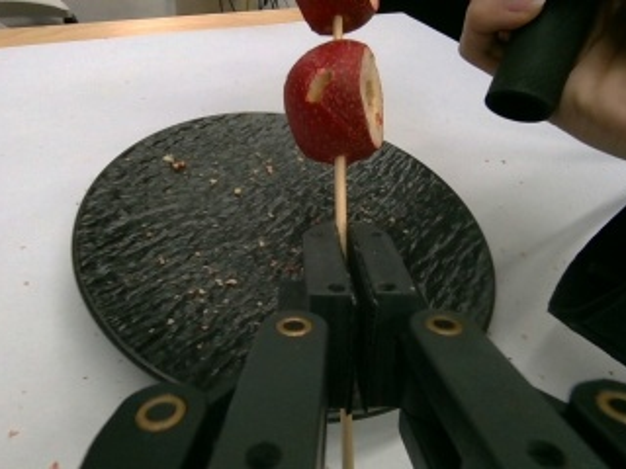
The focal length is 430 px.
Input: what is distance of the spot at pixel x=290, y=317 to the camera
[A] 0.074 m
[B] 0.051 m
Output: [A]
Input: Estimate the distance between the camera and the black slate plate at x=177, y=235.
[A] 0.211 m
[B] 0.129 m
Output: [A]
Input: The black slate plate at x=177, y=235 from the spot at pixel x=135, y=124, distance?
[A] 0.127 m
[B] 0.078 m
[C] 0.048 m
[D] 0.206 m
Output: [A]
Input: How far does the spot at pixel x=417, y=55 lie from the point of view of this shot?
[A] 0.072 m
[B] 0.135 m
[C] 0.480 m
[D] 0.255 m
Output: [C]
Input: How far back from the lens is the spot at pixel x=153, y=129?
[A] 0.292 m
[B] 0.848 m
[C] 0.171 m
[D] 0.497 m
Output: [A]
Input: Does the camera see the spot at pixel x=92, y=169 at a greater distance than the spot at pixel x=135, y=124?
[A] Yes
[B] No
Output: [B]
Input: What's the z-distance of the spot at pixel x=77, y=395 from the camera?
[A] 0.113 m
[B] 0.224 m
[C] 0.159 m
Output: [C]
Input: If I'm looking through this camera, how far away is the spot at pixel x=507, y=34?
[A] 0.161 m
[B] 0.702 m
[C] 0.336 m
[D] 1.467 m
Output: [A]
